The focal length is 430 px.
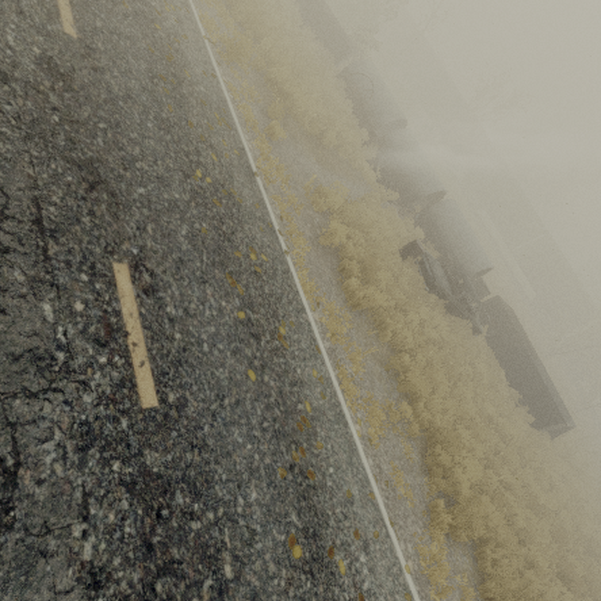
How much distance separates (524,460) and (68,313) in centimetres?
1465

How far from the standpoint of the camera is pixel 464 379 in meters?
12.8

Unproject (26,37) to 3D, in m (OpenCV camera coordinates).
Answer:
(-3.19, -3.08, 4.86)

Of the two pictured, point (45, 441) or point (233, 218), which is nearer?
point (45, 441)

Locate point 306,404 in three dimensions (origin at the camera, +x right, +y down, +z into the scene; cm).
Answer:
(9, 139, 608)

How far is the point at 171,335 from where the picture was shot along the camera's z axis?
463cm

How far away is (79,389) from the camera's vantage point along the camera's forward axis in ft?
11.9

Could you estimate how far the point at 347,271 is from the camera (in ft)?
32.2

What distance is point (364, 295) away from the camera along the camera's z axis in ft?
32.3

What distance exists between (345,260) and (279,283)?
300 centimetres

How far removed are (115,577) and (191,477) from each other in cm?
96

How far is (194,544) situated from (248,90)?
990 cm

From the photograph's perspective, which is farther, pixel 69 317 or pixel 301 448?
pixel 301 448

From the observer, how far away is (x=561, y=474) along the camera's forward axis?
18.0 meters

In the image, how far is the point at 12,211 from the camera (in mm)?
3816

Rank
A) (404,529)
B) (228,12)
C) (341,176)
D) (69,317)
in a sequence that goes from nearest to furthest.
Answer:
(69,317) → (404,529) → (228,12) → (341,176)

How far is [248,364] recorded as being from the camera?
5.43 metres

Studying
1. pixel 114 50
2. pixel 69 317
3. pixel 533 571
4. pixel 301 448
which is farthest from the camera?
pixel 533 571

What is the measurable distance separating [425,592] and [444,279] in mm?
10133

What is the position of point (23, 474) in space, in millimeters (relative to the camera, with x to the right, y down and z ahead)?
(-1866, 1157, 3080)

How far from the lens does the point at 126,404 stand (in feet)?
12.8

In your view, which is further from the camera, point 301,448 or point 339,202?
point 339,202
